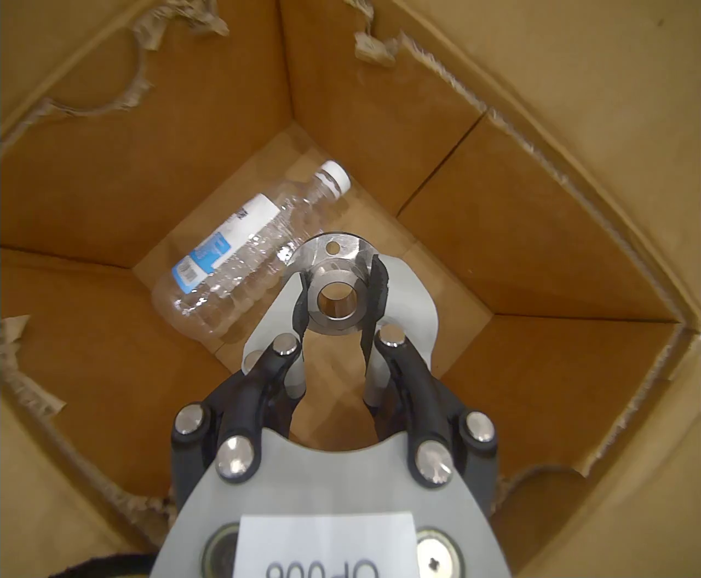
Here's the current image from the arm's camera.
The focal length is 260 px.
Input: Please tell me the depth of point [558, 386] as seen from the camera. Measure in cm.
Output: 14.2cm.
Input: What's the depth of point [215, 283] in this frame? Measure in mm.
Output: 198mm.
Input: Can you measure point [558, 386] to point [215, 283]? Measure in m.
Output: 0.235m.
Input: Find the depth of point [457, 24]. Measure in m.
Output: 0.103m.
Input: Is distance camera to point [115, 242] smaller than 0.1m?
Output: No.
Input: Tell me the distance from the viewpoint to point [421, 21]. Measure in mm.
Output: 108mm.
